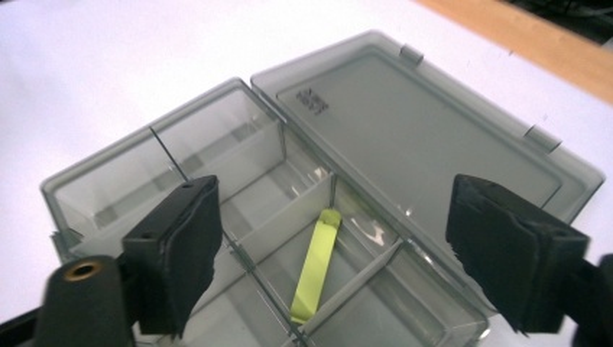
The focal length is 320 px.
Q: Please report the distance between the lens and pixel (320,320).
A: 160mm.
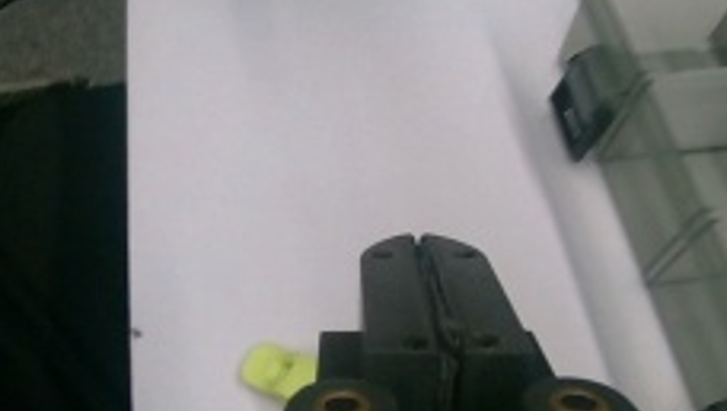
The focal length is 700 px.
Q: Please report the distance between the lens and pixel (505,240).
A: 223mm.
